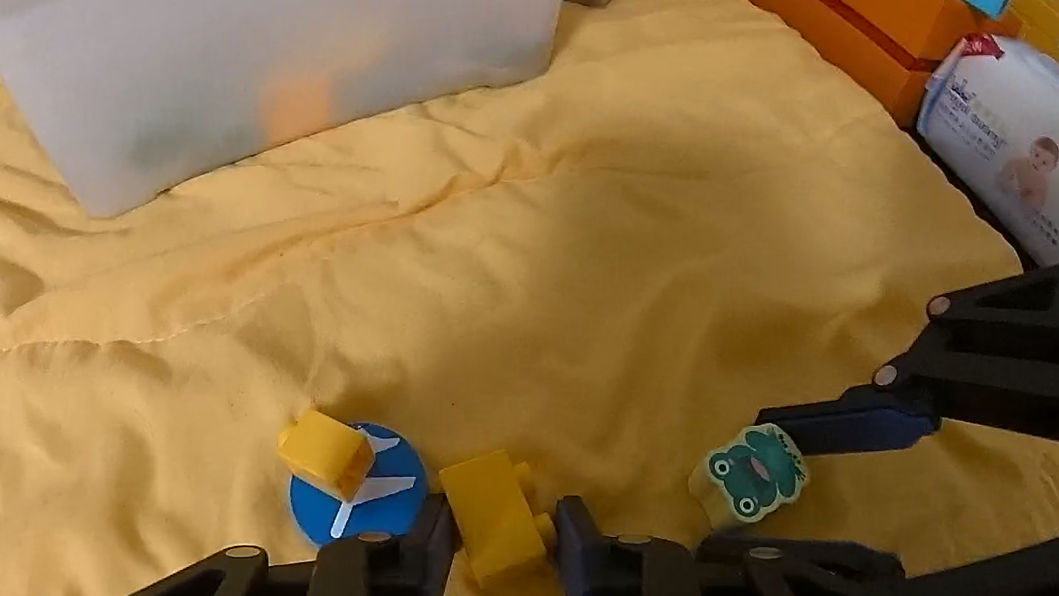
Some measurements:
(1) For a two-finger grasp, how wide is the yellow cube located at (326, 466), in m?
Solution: 0.024 m
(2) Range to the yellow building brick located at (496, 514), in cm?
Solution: 14.6 cm
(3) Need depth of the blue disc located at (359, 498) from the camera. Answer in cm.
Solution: 15.5 cm
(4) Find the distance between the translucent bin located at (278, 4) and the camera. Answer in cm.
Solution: 17.5 cm
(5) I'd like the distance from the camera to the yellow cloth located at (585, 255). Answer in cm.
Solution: 20.5 cm
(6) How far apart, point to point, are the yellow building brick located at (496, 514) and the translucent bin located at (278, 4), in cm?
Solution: 18.6 cm
